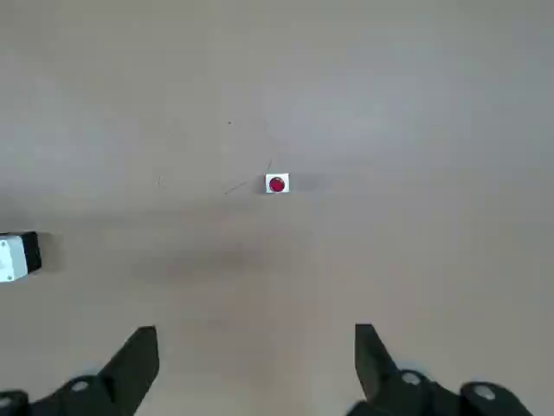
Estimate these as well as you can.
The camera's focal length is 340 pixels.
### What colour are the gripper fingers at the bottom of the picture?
The gripper fingers are black.

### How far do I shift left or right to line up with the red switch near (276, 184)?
0.5 centimeters to the right

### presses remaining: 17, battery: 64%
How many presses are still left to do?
There are 17 presses remaining.

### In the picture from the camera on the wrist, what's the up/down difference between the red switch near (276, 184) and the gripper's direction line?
5.1 centimeters up

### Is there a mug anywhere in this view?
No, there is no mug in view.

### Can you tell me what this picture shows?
It shows a plain, pale greyish-beige surface with a small white square bearing a round red button near the middle, a white and black object at the left edge, and two black gripper fingers at the bottom.

